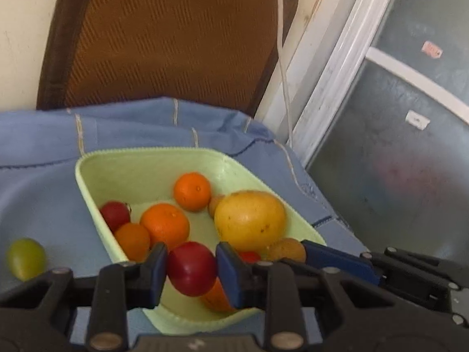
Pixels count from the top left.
Planning a pinch grasp: is the large yellow fruit at (250, 220) narrower than the 100 mm finger gap?
Yes

Judging from the image, how far is the large yellow fruit at (250, 220) from the brown woven mat at (171, 15)? Roughly is fine.
280 mm

Work out which of the light green tray and the brown woven mat is closer to the camera.
The light green tray

Which is the closer of the two, the red fruit at (191, 268) or the large yellow fruit at (250, 220)?
The red fruit

